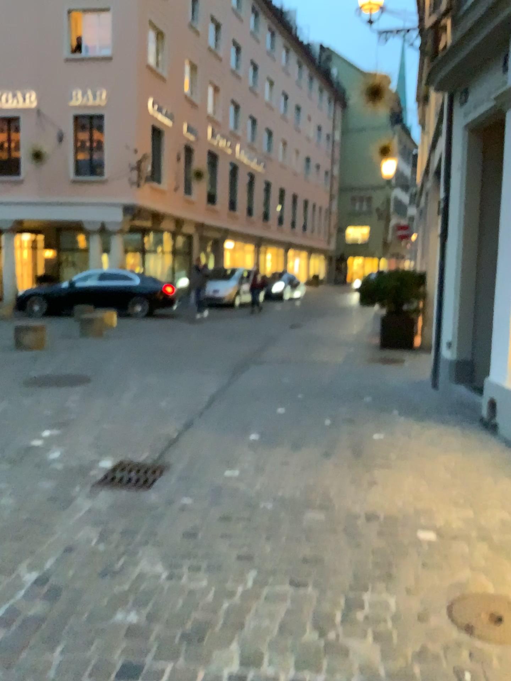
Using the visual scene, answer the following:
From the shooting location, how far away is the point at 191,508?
322cm

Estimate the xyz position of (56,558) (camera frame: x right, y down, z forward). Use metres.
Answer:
(-0.91, 1.03, 2.62)

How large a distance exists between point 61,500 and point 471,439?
3.09 m

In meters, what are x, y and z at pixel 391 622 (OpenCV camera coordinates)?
(0.51, 1.08, 2.12)

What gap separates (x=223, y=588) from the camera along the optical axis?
237 centimetres

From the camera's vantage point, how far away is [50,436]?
4.47m

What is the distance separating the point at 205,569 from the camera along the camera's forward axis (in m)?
2.54

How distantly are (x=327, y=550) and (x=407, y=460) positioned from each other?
151cm

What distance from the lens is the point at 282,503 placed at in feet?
10.8

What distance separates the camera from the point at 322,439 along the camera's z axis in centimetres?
455

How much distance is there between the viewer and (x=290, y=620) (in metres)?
2.13

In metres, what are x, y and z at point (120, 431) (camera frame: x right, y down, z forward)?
(-1.11, 0.81, 4.72)

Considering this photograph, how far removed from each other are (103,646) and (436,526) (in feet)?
5.78

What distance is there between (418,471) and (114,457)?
210cm

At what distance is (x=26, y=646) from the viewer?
6.54 feet

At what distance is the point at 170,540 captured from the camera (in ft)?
9.27

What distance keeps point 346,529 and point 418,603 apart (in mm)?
703
